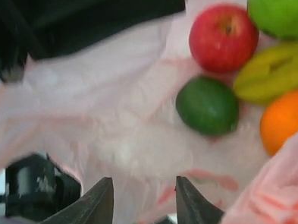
<question>Set the gripper width for the red apple at [222, 36]: how wide is it (inches)? Leave out the unit.</question>
<answer>2.8</answer>
<question>Depth reading at the red apple at [222, 36] (inches)? Leave out the unit.</question>
<answer>12.5</answer>
